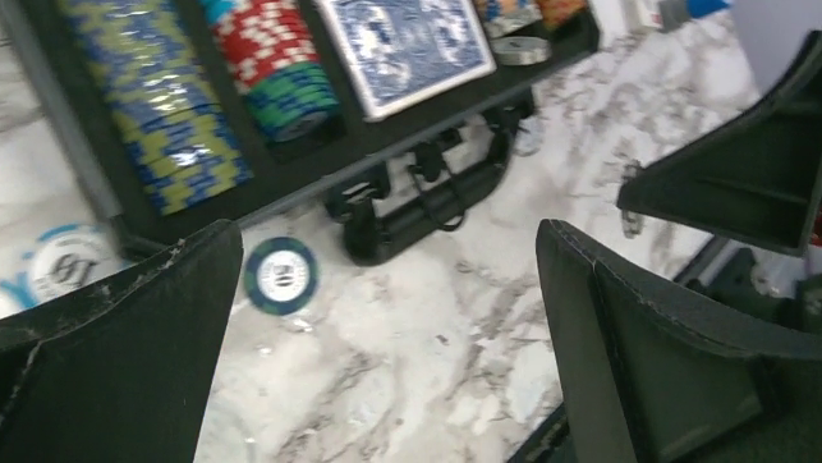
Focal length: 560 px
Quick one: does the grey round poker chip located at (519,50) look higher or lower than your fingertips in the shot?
Higher
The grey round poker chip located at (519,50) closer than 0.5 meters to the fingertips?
Yes
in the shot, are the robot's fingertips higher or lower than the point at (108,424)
Higher
